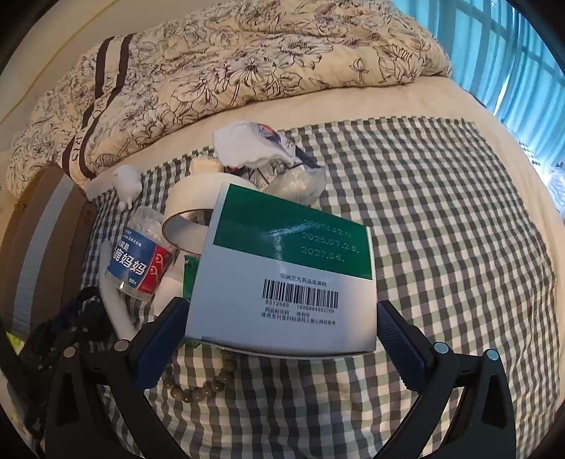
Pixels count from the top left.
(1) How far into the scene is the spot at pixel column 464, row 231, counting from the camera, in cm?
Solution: About 17.5 centimeters
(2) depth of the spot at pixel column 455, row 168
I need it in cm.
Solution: About 21.1 centimeters
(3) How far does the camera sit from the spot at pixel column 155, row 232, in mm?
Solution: About 190 millimeters
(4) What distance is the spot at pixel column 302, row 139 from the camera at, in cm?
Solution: About 26.7 centimeters
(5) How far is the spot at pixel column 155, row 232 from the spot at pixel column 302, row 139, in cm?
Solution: About 21.2 centimeters
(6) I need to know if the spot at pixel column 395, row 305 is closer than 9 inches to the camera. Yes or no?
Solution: Yes
